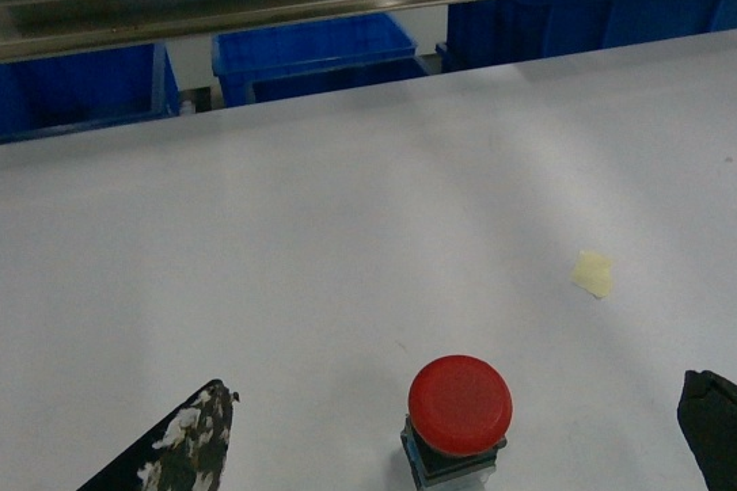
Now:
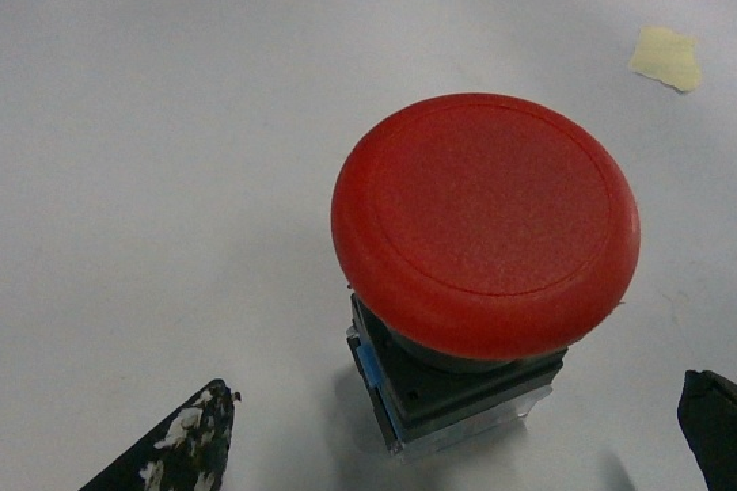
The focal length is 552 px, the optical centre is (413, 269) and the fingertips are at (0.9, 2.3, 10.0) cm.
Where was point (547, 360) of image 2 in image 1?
[489, 454]
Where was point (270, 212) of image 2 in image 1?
[360, 359]
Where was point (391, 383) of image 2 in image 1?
[421, 459]
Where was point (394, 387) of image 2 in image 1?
[423, 461]
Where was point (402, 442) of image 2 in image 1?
[424, 487]
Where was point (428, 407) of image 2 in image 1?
[438, 474]
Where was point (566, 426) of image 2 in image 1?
[505, 490]
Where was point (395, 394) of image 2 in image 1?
[423, 464]
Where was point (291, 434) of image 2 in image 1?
[368, 481]
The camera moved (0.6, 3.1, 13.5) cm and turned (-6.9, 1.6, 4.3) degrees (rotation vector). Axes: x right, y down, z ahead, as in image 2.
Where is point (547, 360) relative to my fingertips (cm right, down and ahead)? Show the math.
In image 1: (489, 454)
Lens distortion: small
Without the rotation = (489, 454) rotated by (6.9, -1.6, -4.3) degrees = (482, 377)
Disparity in x = 482 - 547 = -65 px
Pixels from centre = 482 - 413 = 69 px
Depth = (focal length × move right - pixels from centre × move ahead) / disparity = (552 × 0.6 - 69 × 13.5) / (-65) = (331.2 - 931.5) / (-65) = -600.3 / (-65) = 9.2 cm
Right of the camera = (x - centre x) × depth / focal length = (547 - 413) × 9.2 / 552 = 2.2 cm
Down from the camera = (y - centre y) × depth / focal length = (360 - 269) × 9.2 / 552 = 1.5 cm
From the fingertips = (right, down, depth) - fingertips = (2.2, 1.5, 9.2) - (0.9, 2.3, 10.0) = (1.3, -0.8, -0.8) cm
Between the fingers? yes
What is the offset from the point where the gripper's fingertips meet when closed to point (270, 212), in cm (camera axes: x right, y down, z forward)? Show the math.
In image 1: (360, 359)
Lens distortion: small
Without the rotation = (360, 359) rotated by (6.9, -1.6, -4.3) degrees = (350, 296)
Disparity in y = 296 - 212 = 84 px
Pixels from centre = 296 - 269 = 27 px
Depth = (focal length × move down - pixels from centre × move ahead) / disparity = (552 × 3.1 - 27 × 13.5) / 84 = (1711.2 - 364.5) / 84 = 1346.7 / 84 = 16.0 cm
Right of the camera = (x - centre x) × depth / focal length = (270 - 413) × 16.0 / 552 = -4.1 cm
Down from the camera = (y - centre y) × depth / focal length = (212 - 269) × 16.0 / 552 = -1.7 cm
From the fingertips = (right, down, depth) - fingertips = (-4.1, -1.7, 16.0) - (0.9, 2.3, 10.0) = (-5.0, -4.0, 6.0) cm
Between the fingers? no
